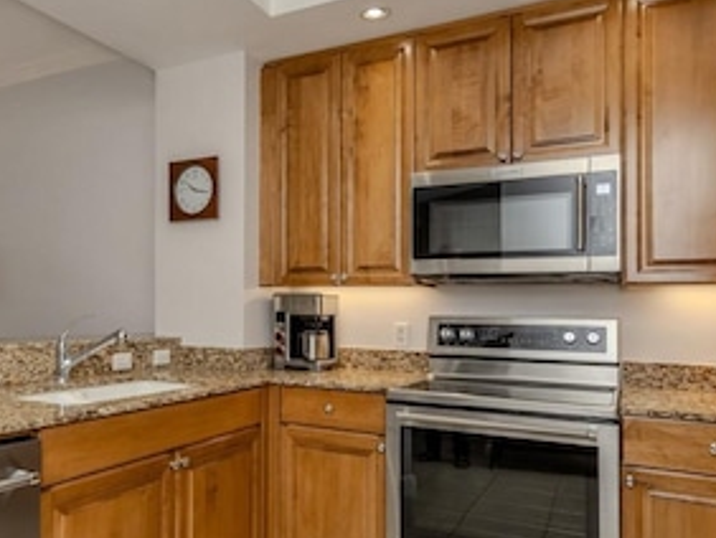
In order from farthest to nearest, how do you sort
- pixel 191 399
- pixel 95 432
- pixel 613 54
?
pixel 613 54 → pixel 191 399 → pixel 95 432

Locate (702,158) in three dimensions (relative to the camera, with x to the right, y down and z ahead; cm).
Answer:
(111, -33, 240)

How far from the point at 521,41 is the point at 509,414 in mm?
1404

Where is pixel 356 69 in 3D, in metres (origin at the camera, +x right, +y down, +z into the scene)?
(-0.02, -0.80, 3.02)

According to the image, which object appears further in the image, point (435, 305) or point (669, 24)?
point (435, 305)

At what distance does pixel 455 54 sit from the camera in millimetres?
2830

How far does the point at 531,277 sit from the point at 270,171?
128 cm

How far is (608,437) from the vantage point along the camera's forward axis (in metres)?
2.02

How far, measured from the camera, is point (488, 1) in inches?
106

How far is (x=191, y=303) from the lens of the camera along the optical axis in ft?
10.2

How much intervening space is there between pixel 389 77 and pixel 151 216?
1.41 metres

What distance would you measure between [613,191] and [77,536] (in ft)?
6.57

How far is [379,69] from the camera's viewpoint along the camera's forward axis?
2.97 m

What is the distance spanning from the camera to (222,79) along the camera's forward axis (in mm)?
3179

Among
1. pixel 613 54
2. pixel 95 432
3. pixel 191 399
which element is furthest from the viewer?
pixel 613 54

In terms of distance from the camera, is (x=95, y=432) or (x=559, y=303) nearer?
(x=95, y=432)

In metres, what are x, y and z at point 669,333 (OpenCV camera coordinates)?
(1.14, 0.27, 2.59)

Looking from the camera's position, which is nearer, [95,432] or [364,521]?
[95,432]

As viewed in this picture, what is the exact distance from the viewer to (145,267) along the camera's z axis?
3.49m

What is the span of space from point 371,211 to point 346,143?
0.32 metres

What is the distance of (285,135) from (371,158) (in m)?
0.46

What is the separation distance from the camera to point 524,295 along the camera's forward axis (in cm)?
283

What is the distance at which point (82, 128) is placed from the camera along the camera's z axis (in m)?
3.79
